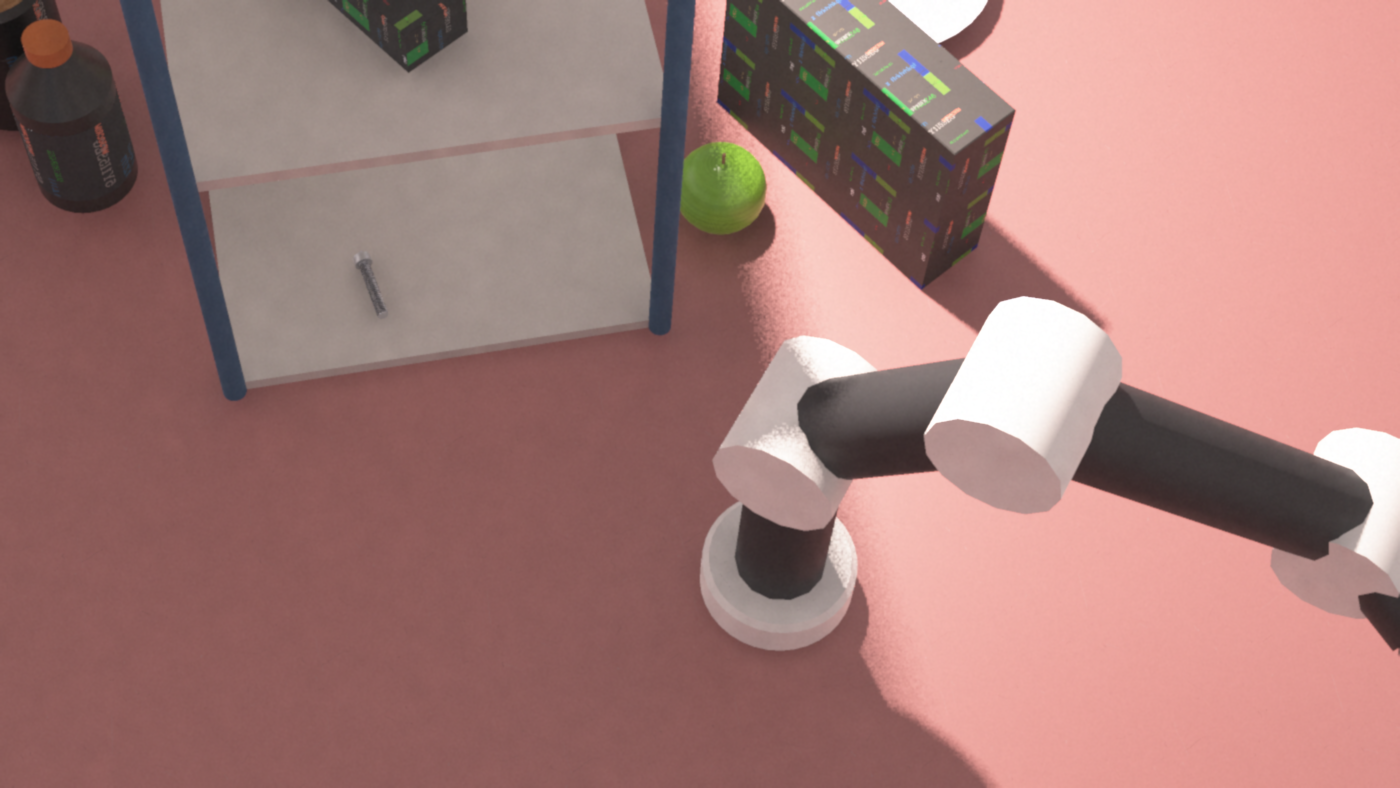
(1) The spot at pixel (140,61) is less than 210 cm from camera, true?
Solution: Yes
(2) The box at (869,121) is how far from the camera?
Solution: 148 cm
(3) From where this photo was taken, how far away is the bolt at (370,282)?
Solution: 152 cm
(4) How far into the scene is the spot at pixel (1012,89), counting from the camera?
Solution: 165 cm
